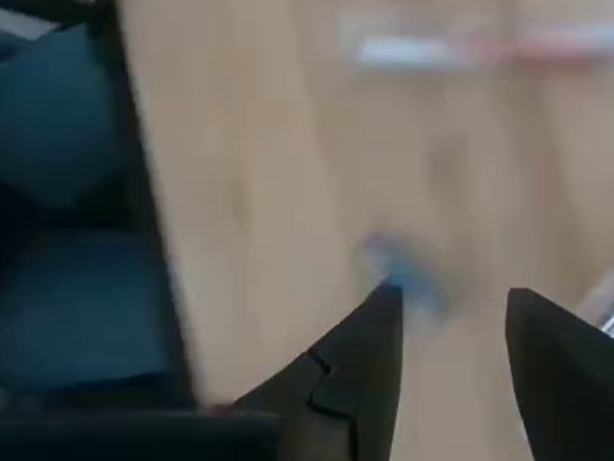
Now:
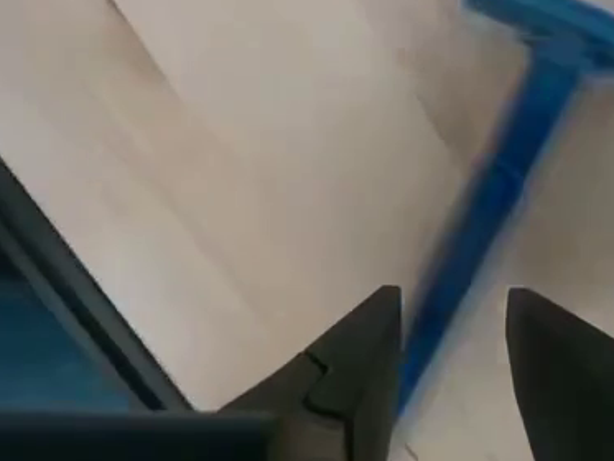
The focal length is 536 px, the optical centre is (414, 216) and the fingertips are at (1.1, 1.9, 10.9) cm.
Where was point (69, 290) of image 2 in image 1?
[167, 286]
